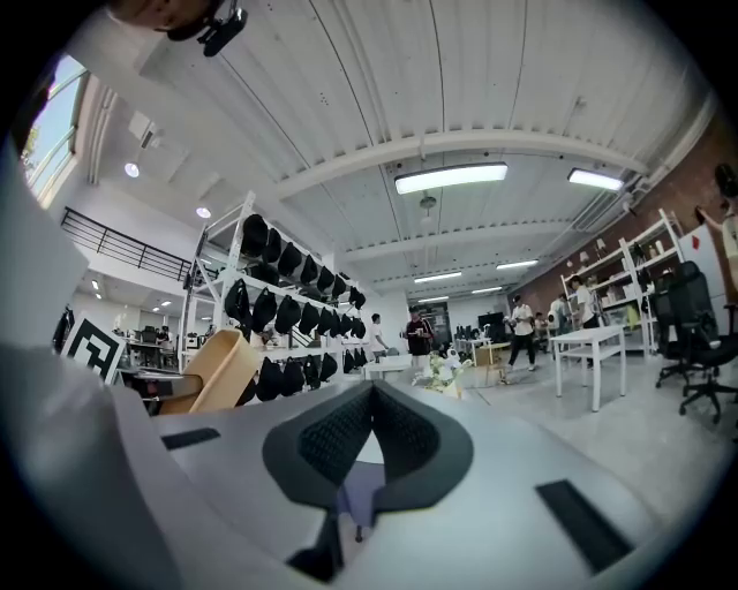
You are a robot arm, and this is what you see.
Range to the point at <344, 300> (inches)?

It's about 103.7 in away.

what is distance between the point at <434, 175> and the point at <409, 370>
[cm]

188.3 cm

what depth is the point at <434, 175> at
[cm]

Close to 143.2 cm.

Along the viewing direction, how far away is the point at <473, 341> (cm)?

That's 434.8 cm.

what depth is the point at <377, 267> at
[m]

Roughly 4.353 m from the viewpoint.

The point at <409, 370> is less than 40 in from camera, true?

no

